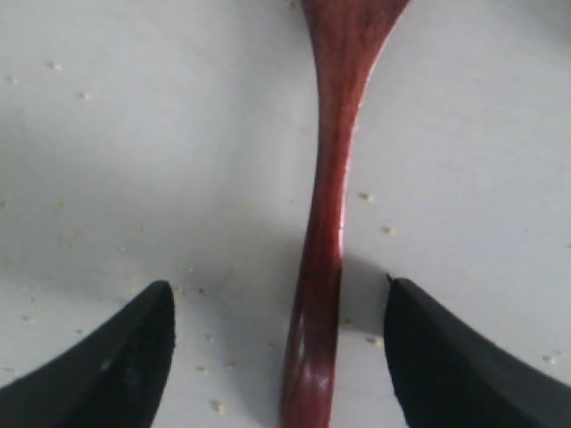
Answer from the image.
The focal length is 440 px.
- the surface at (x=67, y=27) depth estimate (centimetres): 11.9
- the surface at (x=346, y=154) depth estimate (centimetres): 11.6
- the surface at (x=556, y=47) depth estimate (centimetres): 10.6
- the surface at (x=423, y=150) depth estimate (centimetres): 11.5
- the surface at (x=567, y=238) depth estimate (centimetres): 11.6
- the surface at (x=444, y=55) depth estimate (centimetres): 10.9
